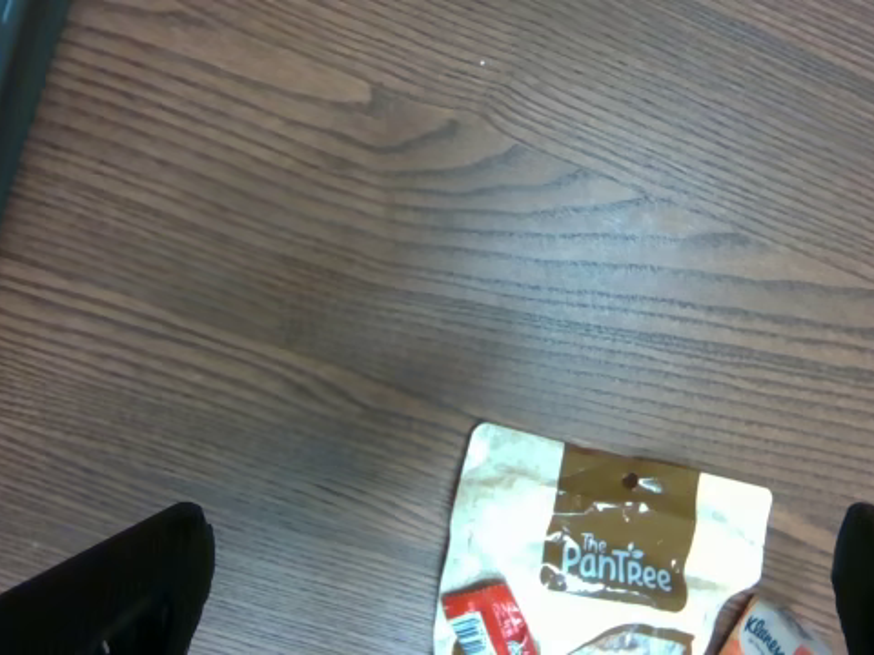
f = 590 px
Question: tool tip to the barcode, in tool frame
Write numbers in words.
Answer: one inch left, six inches down and four inches forward

